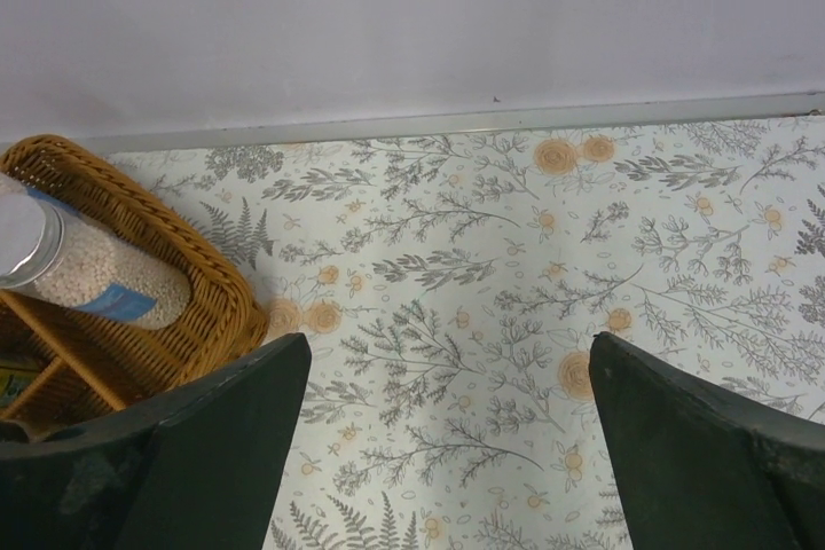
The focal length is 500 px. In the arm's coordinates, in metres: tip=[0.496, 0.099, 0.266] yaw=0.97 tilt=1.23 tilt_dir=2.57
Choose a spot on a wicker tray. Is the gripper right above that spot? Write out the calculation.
Wicker tray: pixel (115, 363)
Spot straight below the gripper: (476, 417)
Offset right in the image ≈ -0.307 m
Offset up in the image ≈ 0.045 m
Image right, in the arm's axes = (cos(yaw), sin(yaw)) = (cos(0.97), sin(0.97)) = (0.565, 0.825)
Image up, in the arm's axes = (-sin(yaw), cos(yaw)) = (-0.825, 0.565)
Move = offset right × image right + offset up × image up = -0.307 × (0.565, 0.825) + 0.045 × (-0.825, 0.565) = (-0.211, -0.228) m
New position = tip + move = (0.496, 0.099) + (-0.211, -0.228) = (0.285, -0.129) m
Distance to move = √((-0.211)² + (-0.228)²) = 0.311 m
Lined up (within 0.02 m)? 0.311 ≥ 0.02, so no
